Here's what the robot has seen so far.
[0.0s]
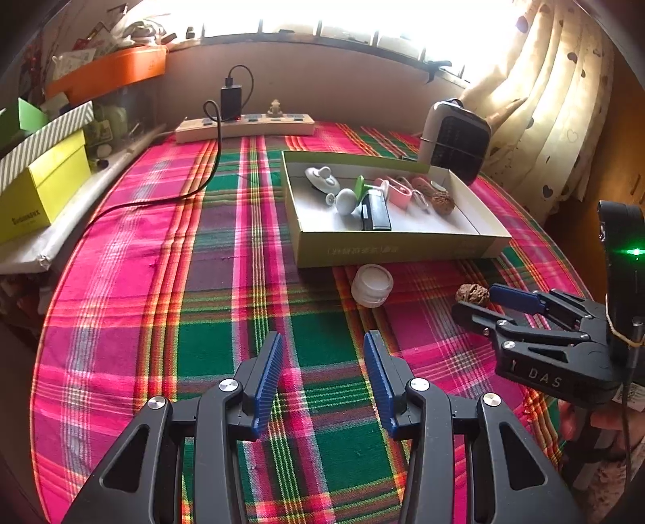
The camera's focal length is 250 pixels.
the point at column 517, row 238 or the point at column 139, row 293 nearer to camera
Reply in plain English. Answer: The closer one is the point at column 139, row 293.
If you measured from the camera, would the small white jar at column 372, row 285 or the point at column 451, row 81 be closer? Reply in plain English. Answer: The small white jar at column 372, row 285 sits closer.
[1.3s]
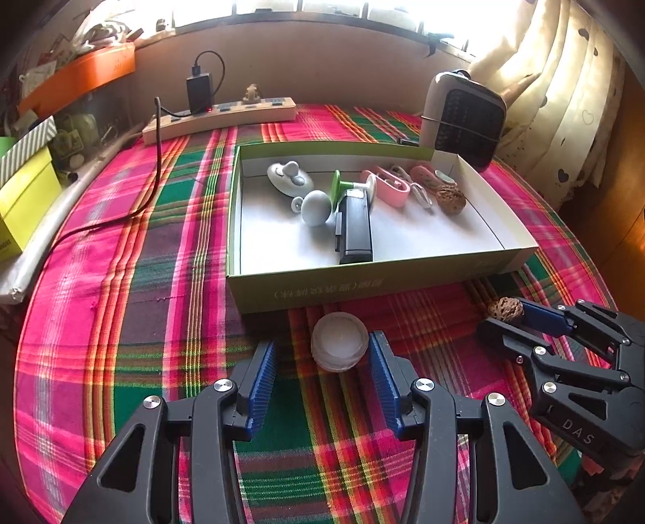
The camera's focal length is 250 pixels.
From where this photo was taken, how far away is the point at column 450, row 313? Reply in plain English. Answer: It's 14.7 centimetres away.
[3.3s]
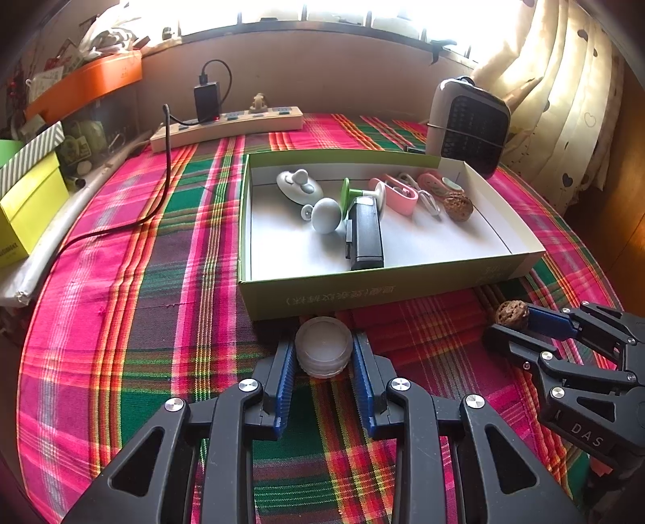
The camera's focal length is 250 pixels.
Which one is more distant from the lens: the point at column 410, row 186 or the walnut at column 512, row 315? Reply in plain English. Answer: The point at column 410, row 186 is farther.
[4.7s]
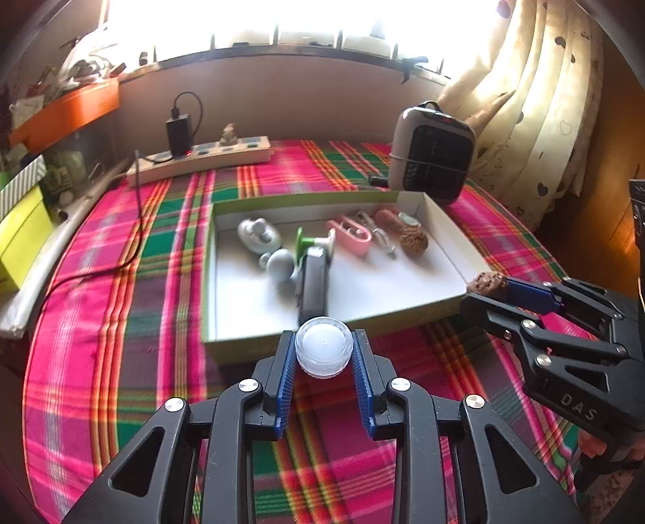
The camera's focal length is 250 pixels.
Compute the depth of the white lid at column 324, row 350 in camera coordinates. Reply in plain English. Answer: Close to 11.1 centimetres.
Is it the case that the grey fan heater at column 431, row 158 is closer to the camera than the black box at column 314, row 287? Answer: Nope
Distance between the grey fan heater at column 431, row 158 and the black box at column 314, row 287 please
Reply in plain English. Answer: Straight line: 23.8 centimetres.
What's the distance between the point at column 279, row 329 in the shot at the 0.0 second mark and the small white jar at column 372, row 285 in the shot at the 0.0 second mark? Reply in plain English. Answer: roughly 6.7 centimetres
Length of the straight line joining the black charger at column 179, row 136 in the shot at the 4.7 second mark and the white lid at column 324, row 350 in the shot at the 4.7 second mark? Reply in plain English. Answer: Best guess: 39.3 centimetres.
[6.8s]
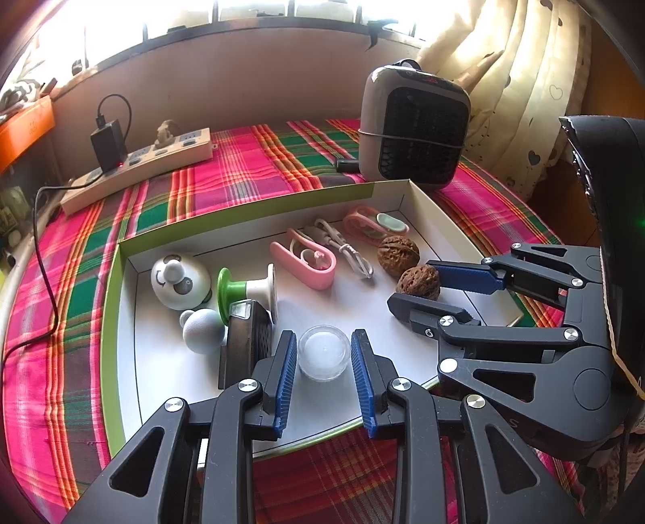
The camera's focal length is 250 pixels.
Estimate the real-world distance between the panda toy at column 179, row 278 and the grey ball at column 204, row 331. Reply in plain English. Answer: My estimate is 4.1 centimetres.
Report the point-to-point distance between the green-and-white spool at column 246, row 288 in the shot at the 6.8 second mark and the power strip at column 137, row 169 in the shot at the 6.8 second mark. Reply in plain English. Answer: 26.7 centimetres or so.
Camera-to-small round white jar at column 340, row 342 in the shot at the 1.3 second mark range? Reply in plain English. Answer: It's roughly 11.2 centimetres from the lens.
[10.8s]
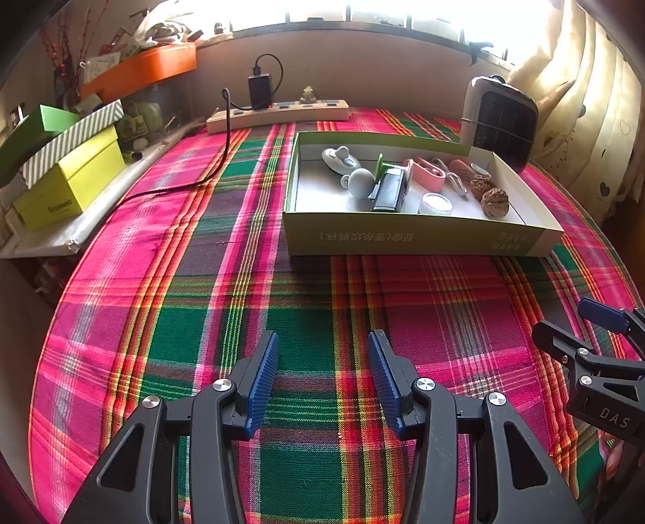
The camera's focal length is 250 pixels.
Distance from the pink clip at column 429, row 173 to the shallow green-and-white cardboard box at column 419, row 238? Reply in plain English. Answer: I get 9.8 centimetres.
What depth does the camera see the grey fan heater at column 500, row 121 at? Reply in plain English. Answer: Somewhere near 21.7 centimetres.
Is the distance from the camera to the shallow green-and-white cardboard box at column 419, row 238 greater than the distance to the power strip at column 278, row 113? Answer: Nope
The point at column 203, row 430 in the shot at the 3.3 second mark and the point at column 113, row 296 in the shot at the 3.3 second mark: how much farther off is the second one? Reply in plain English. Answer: 7.1 centimetres.
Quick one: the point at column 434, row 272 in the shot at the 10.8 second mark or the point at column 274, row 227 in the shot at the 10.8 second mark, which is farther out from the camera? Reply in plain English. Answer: The point at column 274, row 227 in the shot at the 10.8 second mark is the farther one.
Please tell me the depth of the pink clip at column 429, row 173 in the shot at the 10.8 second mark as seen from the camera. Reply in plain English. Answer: It's about 20.5 centimetres away.
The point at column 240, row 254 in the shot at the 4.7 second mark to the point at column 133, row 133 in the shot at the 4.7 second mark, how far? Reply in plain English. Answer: Estimated: 49.4 centimetres.
